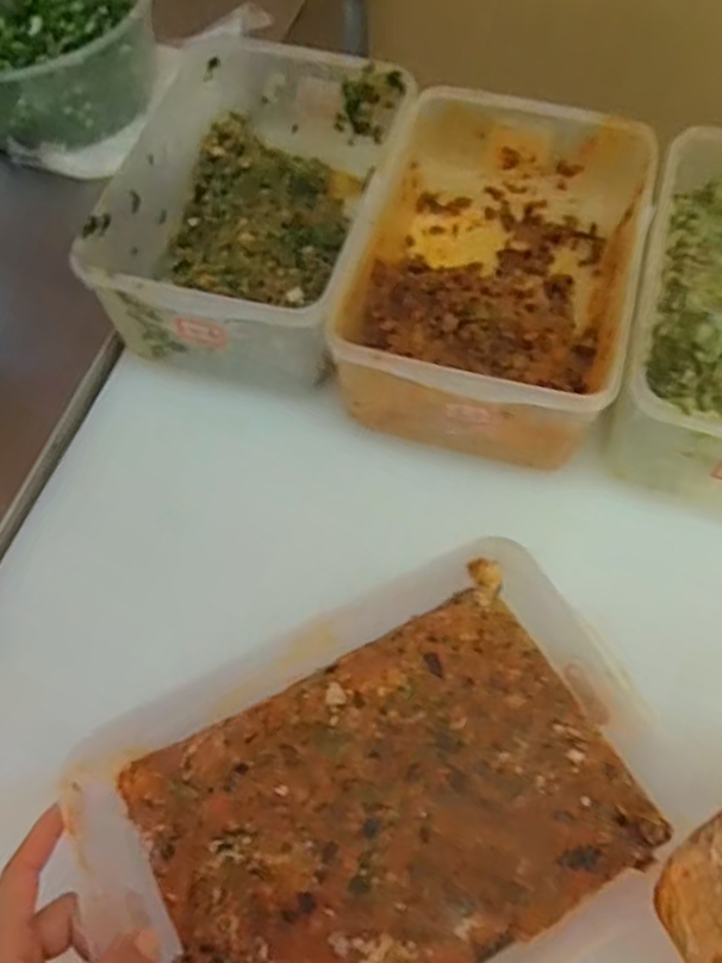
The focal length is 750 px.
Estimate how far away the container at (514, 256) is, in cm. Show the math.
Opposite edges: (521, 97), (444, 450)
Physical span: about 27.3 cm
Span in the image = sqrt((521 - 444)^2 + (450 - 97)^2) = 361 px
Depth = focal length * physical span / span in the image = 750 * 27.3 / 361 = 56.7 cm
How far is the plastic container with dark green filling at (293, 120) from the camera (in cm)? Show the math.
Opposite edges: (282, 43), (177, 368)
Physical span: about 27.3 cm
Span in the image = sqrt((282 - 177)^2 + (368 - 43)^2) = 342 px
Depth = focal length * physical span / span in the image = 750 * 27.3 / 342 = 59.9 cm
